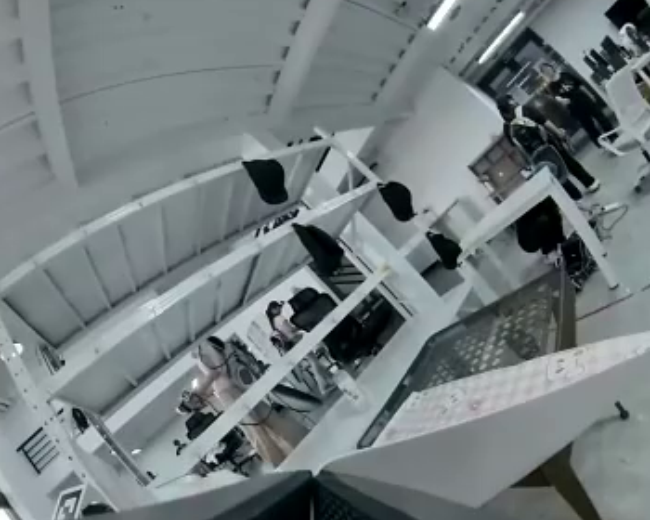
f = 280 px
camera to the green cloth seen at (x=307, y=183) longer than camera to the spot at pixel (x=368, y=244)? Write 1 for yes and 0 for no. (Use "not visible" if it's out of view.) not visible
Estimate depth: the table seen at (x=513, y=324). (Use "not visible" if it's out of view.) 0.70 meters
